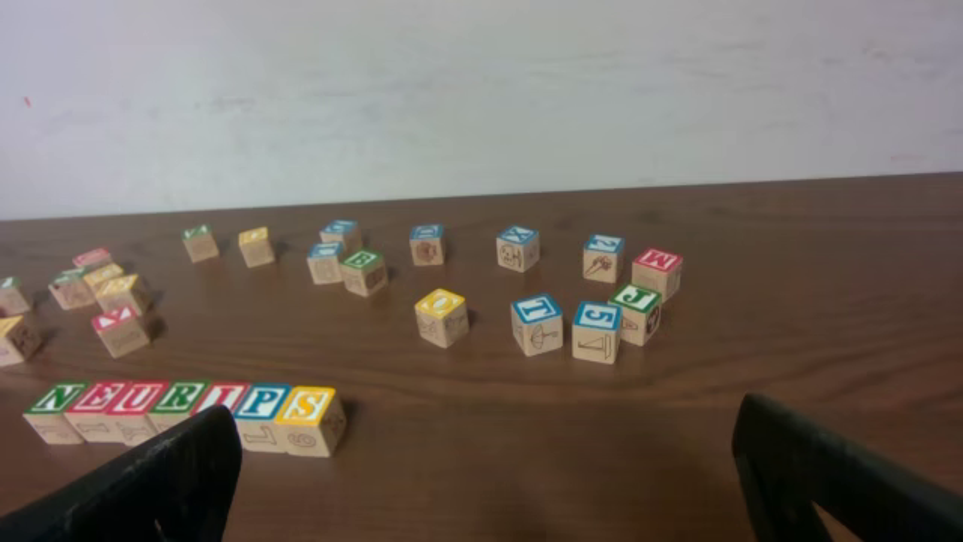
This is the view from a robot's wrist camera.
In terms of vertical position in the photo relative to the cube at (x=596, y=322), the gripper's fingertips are further down.
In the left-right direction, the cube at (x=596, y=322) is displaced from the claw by 8.1 cm to the right.
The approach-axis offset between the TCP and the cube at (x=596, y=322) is 22.1 cm.
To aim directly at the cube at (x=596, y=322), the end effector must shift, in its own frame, down.
